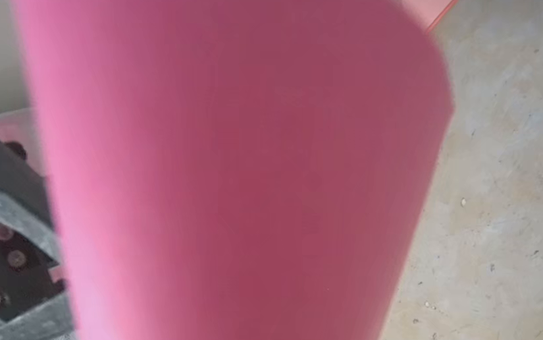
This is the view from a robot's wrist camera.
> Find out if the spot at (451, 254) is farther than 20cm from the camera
yes
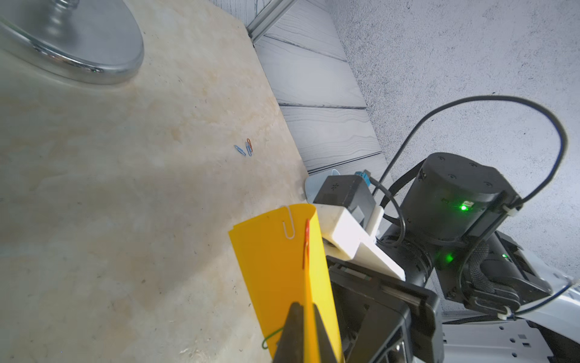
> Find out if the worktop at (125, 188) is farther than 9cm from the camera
yes
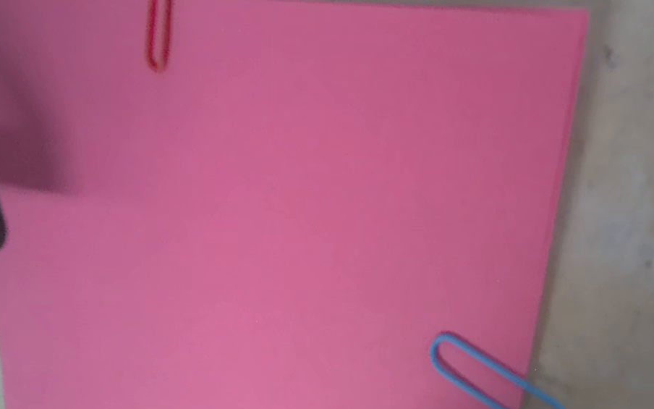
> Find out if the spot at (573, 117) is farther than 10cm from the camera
no
